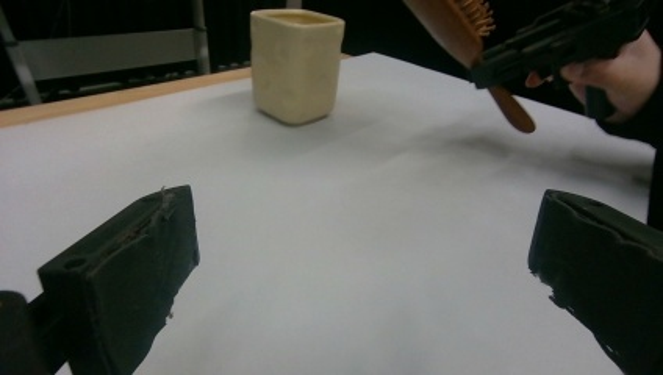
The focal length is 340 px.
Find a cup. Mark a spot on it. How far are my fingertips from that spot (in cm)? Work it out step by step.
Where the fingertips would meet: pixel (362, 207), depth ≈ 11.2 cm
Cup: pixel (296, 35), depth ≈ 32.9 cm
Ahead = object depth - fingertip depth = 32.9 - 11.2 = 21.7 cm
Right of the fingertips ≈ -4.3 cm
Down from the fingertips ≈ -15.5 cm
Total distance = √(ahead² + right² + down²) = √(21.7² + (-4.3)² + (-15.5)²) = 27.0 cm
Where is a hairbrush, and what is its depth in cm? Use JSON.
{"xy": [457, 19], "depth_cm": 28.7}
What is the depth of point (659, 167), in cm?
41.2
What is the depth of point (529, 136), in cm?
44.5
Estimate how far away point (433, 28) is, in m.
0.30
